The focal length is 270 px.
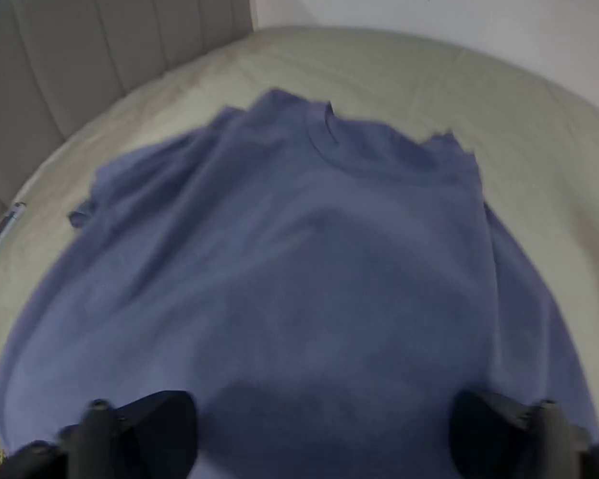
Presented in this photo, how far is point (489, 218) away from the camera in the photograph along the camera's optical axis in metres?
0.17

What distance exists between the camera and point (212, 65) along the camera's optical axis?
0.50 metres

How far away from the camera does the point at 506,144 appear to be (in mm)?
252

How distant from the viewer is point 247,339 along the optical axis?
15.0 centimetres

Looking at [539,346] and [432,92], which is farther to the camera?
[432,92]

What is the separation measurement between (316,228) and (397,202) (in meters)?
0.07

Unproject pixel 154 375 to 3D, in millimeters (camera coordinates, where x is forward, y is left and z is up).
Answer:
(140, 92, -81)

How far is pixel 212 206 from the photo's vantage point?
193 millimetres

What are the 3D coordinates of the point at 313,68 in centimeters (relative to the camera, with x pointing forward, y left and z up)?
(40.5, -1.7, 28.9)

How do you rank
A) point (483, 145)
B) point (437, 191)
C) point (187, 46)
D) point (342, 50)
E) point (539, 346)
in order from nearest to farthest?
point (539, 346) → point (437, 191) → point (483, 145) → point (342, 50) → point (187, 46)

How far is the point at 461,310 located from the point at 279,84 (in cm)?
37.2

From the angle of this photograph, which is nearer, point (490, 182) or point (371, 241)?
point (371, 241)

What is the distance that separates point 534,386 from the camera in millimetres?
111

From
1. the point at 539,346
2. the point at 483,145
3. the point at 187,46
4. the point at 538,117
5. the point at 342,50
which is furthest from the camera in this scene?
the point at 187,46

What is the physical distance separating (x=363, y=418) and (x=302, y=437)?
34 mm

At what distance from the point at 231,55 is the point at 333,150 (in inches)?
20.66

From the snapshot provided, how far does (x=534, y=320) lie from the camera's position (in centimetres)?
13.5

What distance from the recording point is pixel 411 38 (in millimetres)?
644

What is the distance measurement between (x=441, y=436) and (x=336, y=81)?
1.389ft

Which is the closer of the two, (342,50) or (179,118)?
(179,118)

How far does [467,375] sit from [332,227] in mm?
130

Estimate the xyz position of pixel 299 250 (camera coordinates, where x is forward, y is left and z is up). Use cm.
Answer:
(17.9, 0.0, -0.7)

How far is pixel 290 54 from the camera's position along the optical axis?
19.17 inches
